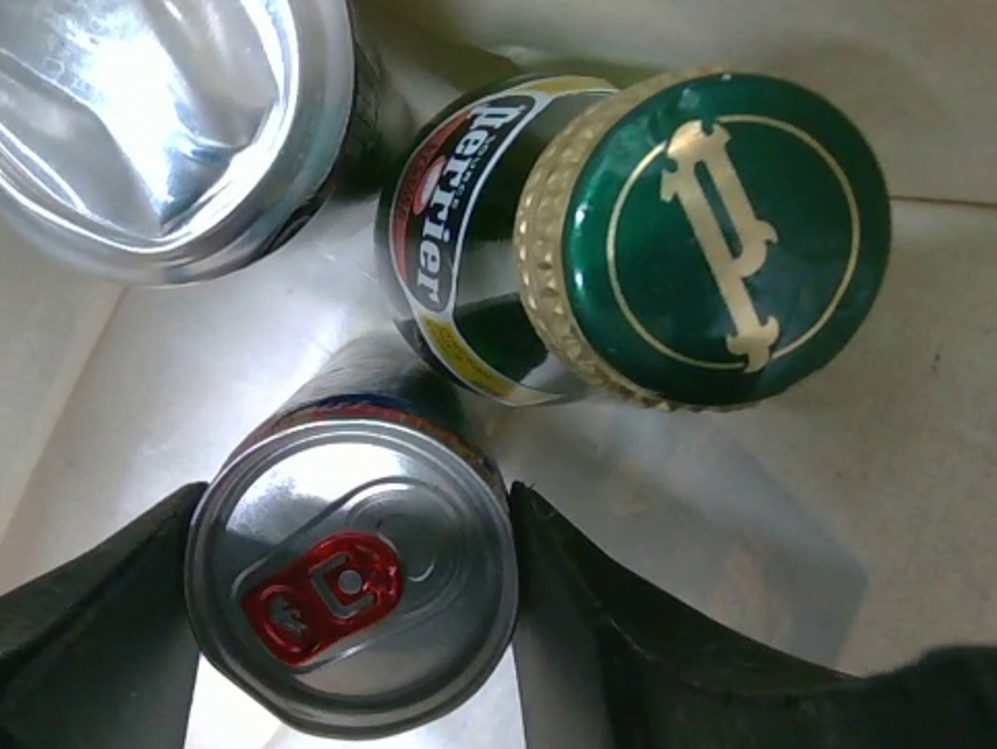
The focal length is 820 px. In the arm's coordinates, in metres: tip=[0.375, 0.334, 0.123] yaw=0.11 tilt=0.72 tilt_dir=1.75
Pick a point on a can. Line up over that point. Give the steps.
Can: at (355, 571)
Where the gripper would land: (357, 507)
Gap right in the image ≈ 0.003 m
Gap up in the image ≈ -0.001 m
Image right, in the arm's axes = (cos(yaw), sin(yaw)) = (cos(0.11), sin(0.11)) = (0.994, 0.110)
Image up, in the arm's axes = (-sin(yaw), cos(yaw)) = (-0.110, 0.994)
Move = gap right × image right + gap up × image up = 0.003 × (0.994, 0.110) + (-0.001) × (-0.110, 0.994) = (0.003, -0.001) m
New position = tip + move = (0.375, 0.334) + (0.003, -0.001) = (0.378, 0.333) m
Distance to move = √(0.003² + (-0.001)²) = 0.003 m
Already lined up (within 0.02 m)? 0.003 < 0.02, so yes
